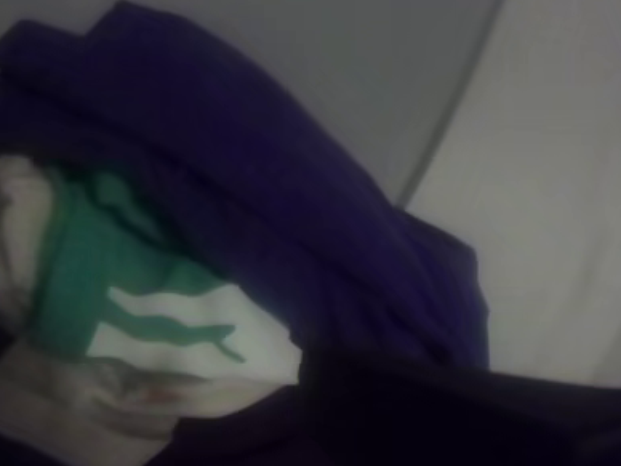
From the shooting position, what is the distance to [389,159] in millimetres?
809

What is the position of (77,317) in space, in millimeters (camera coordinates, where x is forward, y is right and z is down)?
(184, -83, 31)

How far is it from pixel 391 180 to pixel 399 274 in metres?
0.59

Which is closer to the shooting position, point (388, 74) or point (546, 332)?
point (388, 74)

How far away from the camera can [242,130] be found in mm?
230

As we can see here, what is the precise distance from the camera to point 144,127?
0.20 m

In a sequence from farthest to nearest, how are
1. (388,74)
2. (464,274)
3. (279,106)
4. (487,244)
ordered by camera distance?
(487,244), (388,74), (464,274), (279,106)

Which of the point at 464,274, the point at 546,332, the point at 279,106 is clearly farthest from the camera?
the point at 546,332

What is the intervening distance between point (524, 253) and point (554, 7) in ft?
1.49

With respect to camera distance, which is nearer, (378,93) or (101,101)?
(101,101)

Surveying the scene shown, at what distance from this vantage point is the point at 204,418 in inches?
9.02

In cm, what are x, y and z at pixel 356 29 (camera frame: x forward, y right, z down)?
(70.9, 7.3, -26.8)

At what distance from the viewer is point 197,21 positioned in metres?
0.62

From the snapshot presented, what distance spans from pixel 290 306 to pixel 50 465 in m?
0.12

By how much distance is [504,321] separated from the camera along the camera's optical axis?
3.551 feet

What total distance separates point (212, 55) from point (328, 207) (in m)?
0.11

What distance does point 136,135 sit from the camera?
0.668 feet

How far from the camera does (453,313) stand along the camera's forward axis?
281 mm

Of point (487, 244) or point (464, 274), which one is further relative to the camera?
point (487, 244)

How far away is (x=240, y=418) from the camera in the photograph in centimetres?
24.3

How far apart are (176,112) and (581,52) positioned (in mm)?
950

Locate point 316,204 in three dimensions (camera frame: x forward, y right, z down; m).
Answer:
(0.237, 0.003, -0.012)

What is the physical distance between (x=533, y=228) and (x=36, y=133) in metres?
0.98
